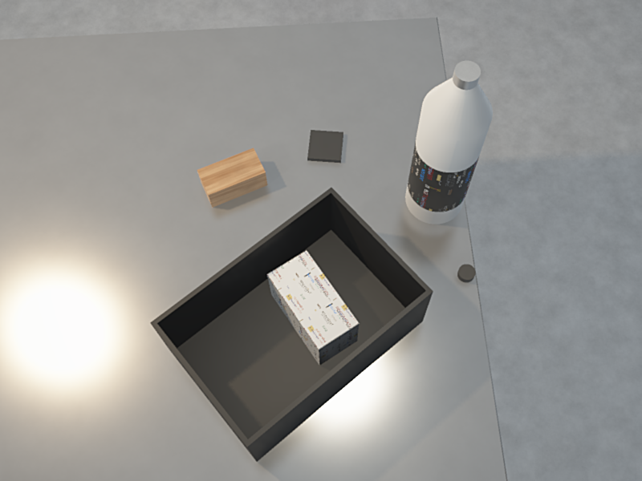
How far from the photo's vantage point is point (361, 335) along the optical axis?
1032 millimetres

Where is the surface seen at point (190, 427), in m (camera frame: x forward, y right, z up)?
(0.984, -0.175, -0.252)

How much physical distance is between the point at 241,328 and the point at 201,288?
4.89 inches

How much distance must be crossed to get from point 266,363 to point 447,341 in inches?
10.04

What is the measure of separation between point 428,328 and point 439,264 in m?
0.100

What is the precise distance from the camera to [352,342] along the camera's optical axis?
1.020 metres

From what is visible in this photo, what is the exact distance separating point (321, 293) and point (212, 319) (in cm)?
17.3

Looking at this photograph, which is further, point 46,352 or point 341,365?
point 46,352

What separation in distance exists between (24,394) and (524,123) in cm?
167.9

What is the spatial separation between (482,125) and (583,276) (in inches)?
49.00

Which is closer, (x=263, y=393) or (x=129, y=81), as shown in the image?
(x=263, y=393)

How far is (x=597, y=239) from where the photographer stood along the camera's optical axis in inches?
80.54

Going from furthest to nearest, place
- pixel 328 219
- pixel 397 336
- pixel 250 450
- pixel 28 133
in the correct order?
pixel 28 133, pixel 328 219, pixel 397 336, pixel 250 450

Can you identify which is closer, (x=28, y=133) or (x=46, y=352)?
(x=46, y=352)

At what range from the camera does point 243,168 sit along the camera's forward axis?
43.55 inches

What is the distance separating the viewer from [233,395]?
3.277 feet

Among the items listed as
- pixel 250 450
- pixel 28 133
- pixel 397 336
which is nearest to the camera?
pixel 250 450

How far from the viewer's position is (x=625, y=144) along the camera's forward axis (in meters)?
2.174

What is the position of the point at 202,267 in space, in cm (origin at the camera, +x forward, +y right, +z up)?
(108.3, -17.5, -4.0)

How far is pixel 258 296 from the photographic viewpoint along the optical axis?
3.475 ft

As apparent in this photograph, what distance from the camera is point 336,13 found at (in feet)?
7.884

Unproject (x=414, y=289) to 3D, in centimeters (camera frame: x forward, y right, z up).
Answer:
(96.8, 12.4, -6.5)

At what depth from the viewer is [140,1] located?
2.438 metres
